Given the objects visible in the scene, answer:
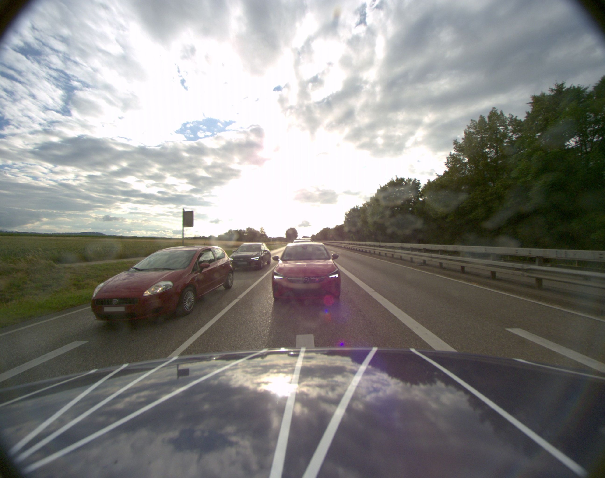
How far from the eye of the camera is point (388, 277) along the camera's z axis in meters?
8.82

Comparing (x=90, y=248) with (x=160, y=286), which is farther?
(x=90, y=248)

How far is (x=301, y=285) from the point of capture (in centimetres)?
470

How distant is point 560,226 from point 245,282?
2161 centimetres

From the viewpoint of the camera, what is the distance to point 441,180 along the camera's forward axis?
74.4 ft

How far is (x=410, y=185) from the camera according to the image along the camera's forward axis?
127 ft

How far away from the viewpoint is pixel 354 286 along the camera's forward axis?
727 cm

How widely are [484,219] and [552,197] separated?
7.05 meters

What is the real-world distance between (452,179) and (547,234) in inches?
344

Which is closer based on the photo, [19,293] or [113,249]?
[19,293]

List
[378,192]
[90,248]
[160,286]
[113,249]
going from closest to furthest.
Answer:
[160,286] → [90,248] → [113,249] → [378,192]

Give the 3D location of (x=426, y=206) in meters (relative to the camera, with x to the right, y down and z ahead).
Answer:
(15.58, -4.38, 26.94)

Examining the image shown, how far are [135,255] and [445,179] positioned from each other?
2995 cm

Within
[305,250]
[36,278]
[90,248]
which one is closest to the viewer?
[305,250]

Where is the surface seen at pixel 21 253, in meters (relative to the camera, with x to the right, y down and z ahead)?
(-15.88, 0.70, 11.94)

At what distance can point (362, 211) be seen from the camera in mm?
58113

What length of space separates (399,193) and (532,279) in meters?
37.2

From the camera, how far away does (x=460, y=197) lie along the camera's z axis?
2178 centimetres

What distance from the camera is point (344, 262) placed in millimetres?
14760

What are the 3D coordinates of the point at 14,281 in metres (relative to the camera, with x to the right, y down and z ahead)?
(-10.37, 1.45, 7.61)

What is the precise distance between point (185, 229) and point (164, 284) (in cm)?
1039

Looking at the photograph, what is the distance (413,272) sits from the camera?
31.6 feet

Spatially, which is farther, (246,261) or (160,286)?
(246,261)
